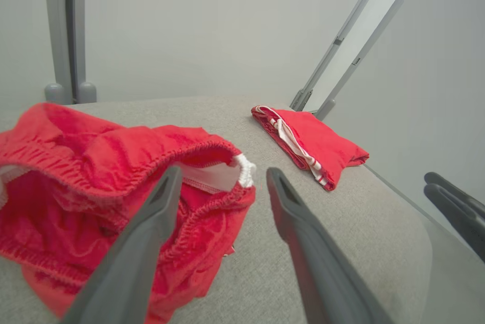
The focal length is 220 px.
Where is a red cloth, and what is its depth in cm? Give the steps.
Position in the image: (324, 152)
Edges: (268, 106), (343, 168)
Apparent size = √((343 - 268)² + (168 - 106)²) = 97 px
Actual size ≈ 17.0 cm
Depth = focal length × actual size / apparent size = 220 × 17.0 / 97 = 38.6 cm
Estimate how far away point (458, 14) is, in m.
0.771
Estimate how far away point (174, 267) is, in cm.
14.7
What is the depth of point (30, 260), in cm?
13.0
